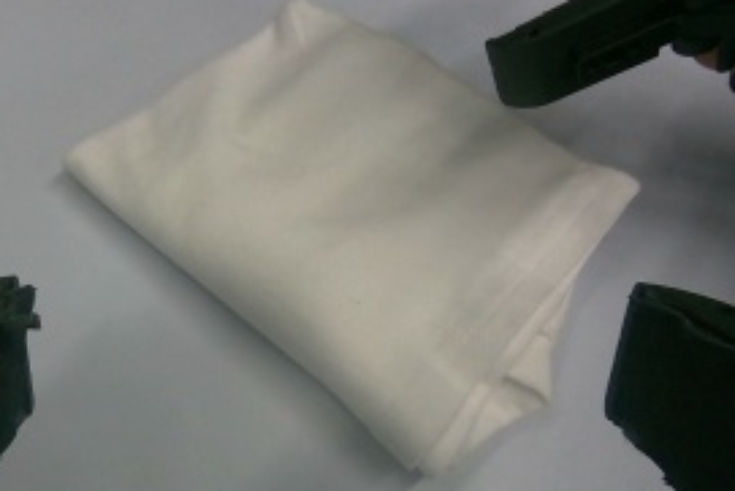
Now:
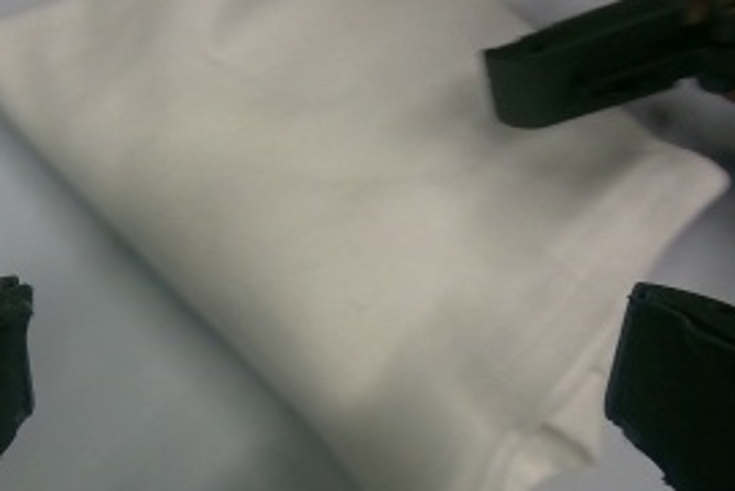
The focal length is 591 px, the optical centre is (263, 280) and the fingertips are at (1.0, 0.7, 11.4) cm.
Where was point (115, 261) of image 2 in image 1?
[188, 295]
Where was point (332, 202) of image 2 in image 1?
[332, 232]
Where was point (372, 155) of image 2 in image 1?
[360, 198]
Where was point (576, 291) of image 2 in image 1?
[524, 279]
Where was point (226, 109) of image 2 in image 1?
[252, 178]
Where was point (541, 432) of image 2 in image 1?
[505, 384]
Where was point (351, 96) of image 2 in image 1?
[342, 157]
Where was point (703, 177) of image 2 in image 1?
[621, 186]
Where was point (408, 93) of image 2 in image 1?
[383, 150]
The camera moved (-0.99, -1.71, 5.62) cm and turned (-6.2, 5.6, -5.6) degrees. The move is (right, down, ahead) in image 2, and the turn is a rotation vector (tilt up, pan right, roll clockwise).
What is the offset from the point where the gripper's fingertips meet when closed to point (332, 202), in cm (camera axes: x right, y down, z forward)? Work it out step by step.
In image 1: (332, 232)
Lens distortion: small
Corrected for the turn = (332, 232) rotated by (6.2, -5.6, 5.6) degrees = (282, 172)
Shift in x = 282 - 332 = -50 px
Pixels from centre = 282 - 263 = 19 px
Depth = (focal length · move right - pixels from centre · move ahead) / shift = (591 · (-0.99) - 19 · 5.62) / (-50) = (-585.09 - 106.78) / (-50) = -691.87 / (-50) = 13.8 cm
Right of the camera = (x - centre x) · depth / focal length = (332 - 263) · 13.8 / 591 = 1.6 cm
Down from the camera = (y - centre y) · depth / focal length = (202 - 280) · 13.8 / 591 = -1.8 cm
From the fingertips = (right, down, depth) - fingertips = (1.6, -1.8, 13.8) - (1.0, 0.7, 11.4) = (0.6, -2.5, 2.4) cm
If I closed now, would that point be between the fingertips? no
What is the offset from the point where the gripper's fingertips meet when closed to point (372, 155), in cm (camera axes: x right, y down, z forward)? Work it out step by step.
In image 1: (360, 198)
Lens distortion: small
Corrected for the turn = (360, 198) rotated by (6.2, -5.6, 5.6) degrees = (314, 140)
Shift in x = 314 - 372 = -58 px
Pixels from centre = 314 - 263 = 51 px
Depth = (focal length · move right - pixels from centre · move ahead) / shift = (591 · (-0.99) - 51 · 5.62) / (-58) = (-585.09 - 286.62) / (-58) = -871.71 / (-58) = 15.0 cm
Right of the camera = (x - centre x) · depth / focal length = (372 - 263) · 15.0 / 591 = 2.8 cm
Down from the camera = (y - centre y) · depth / focal length = (155 - 280) · 15.0 / 591 = -3.2 cm
From the fingertips = (right, down, depth) - fingertips = (2.8, -3.2, 15.0) - (1.0, 0.7, 11.4) = (1.8, -3.9, 3.6) cm
If I closed now, would that point be between the fingertips? no
